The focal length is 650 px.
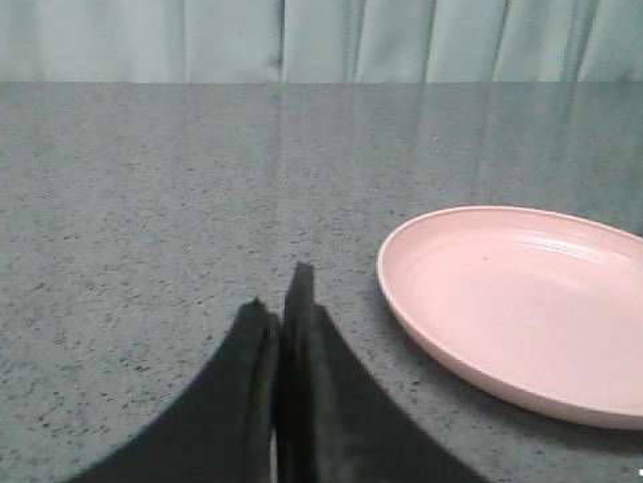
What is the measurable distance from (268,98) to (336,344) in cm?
65.6

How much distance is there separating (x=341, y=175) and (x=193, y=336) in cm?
24.6

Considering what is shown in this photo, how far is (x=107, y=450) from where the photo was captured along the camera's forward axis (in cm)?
27.6

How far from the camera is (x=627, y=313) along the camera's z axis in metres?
0.39

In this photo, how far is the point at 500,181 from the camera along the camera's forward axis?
56.5 centimetres

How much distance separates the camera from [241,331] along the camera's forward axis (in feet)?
0.35

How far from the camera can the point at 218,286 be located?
388 millimetres

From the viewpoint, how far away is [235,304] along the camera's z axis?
1.227 feet

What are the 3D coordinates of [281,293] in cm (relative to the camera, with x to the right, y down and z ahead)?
(-2.4, 3.1, 38.7)

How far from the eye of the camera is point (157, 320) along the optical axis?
355mm

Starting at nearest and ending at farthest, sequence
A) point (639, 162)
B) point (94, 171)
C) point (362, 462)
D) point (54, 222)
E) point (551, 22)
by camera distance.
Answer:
point (362, 462) < point (54, 222) < point (94, 171) < point (639, 162) < point (551, 22)

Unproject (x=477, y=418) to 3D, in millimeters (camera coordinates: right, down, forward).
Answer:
(71, 80, 311)

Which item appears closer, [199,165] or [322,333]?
[322,333]

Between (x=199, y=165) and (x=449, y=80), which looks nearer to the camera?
(x=199, y=165)

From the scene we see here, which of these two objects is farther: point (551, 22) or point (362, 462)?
point (551, 22)

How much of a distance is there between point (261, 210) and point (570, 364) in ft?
0.77

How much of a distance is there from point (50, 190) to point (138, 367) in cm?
22.1

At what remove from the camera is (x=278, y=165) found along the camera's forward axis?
1.841 ft

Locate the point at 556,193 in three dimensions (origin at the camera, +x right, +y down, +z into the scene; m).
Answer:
(0.193, -0.040, 0.551)

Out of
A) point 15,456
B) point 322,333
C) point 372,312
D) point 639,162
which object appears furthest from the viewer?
point 639,162

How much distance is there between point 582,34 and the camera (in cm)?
86.7

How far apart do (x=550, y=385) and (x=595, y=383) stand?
2.4 cm

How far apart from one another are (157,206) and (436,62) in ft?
1.62
